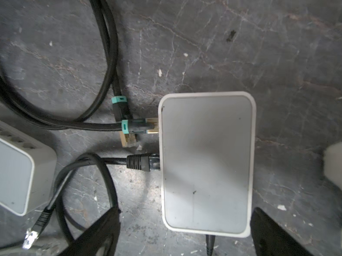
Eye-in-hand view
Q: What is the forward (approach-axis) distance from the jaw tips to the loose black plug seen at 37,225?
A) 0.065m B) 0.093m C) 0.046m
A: C
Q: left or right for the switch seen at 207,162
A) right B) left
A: A
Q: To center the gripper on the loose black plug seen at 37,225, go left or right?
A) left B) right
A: A
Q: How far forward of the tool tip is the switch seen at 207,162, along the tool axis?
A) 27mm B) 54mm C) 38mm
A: A
